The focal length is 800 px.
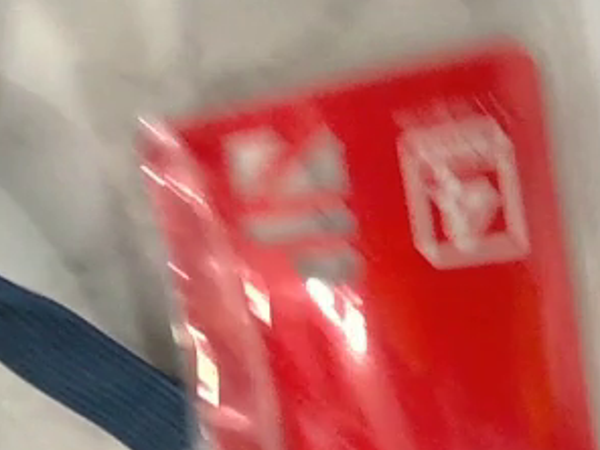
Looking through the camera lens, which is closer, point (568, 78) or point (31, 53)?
point (568, 78)

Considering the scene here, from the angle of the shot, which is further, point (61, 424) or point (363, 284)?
point (61, 424)

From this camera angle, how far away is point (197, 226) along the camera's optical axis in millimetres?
167

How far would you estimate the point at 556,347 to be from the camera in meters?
0.145

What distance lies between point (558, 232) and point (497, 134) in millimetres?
20

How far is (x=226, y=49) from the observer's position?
0.549ft

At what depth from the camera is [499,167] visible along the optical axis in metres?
0.144

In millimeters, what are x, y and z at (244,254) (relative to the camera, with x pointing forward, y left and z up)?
(164, 12, -6)

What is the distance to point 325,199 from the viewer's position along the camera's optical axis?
15.6 cm

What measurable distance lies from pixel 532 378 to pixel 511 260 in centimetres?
2.1

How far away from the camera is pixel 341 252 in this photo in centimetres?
15.6

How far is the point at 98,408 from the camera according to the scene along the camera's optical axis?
0.179m

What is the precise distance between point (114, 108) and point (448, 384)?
9.4 cm

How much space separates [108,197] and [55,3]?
4.7cm

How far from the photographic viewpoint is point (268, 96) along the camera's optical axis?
0.542 feet

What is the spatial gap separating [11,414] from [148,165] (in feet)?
0.290

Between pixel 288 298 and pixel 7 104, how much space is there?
89mm

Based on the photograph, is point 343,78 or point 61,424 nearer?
point 343,78

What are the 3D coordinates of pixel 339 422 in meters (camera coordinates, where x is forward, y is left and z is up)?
(0.160, -0.008, -0.040)

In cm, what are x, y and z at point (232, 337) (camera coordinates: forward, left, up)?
(16.9, 1.5, -2.4)

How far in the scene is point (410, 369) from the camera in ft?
0.503
